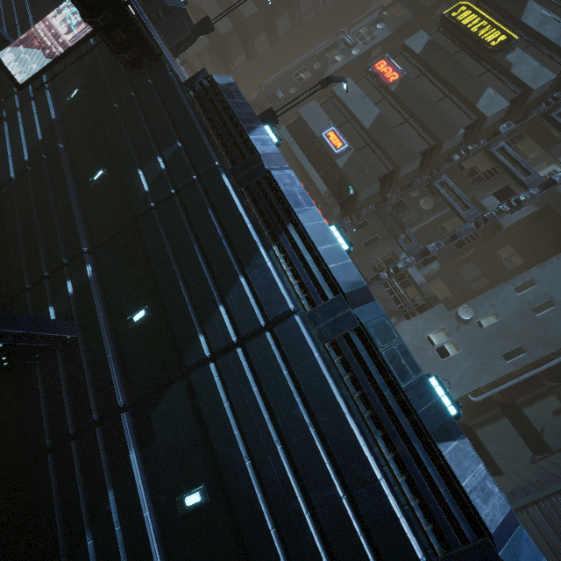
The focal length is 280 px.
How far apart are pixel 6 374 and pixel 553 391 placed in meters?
27.4

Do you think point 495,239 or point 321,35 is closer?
point 495,239

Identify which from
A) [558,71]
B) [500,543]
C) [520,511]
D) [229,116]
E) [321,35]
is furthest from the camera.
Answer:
[321,35]

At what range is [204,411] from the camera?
303 inches

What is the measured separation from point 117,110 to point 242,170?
7.12 m

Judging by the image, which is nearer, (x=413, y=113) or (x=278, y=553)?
(x=278, y=553)

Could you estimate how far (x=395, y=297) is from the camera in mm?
20062

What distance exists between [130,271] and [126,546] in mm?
7916

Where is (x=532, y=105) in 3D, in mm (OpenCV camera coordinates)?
(16902, -11728, 18812)

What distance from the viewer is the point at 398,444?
6680 millimetres

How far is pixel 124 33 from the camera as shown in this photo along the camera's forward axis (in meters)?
11.7

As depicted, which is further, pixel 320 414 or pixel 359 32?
pixel 359 32

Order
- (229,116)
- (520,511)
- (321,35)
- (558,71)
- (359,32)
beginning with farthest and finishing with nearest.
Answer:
(321,35)
(359,32)
(558,71)
(520,511)
(229,116)

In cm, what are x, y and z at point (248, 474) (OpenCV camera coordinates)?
(-80, 483, 698)

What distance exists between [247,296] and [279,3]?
1433 inches

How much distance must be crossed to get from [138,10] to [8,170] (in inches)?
367

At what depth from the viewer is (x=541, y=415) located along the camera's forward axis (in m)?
16.6

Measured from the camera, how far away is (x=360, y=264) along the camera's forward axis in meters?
20.3

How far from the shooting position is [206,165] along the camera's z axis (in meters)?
10.0

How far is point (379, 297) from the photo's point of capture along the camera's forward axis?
63.6 feet

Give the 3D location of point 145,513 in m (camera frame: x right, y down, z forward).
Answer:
(-3.58, 6.18, 7.45)

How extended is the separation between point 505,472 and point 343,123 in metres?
24.7

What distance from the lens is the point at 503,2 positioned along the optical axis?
19375mm
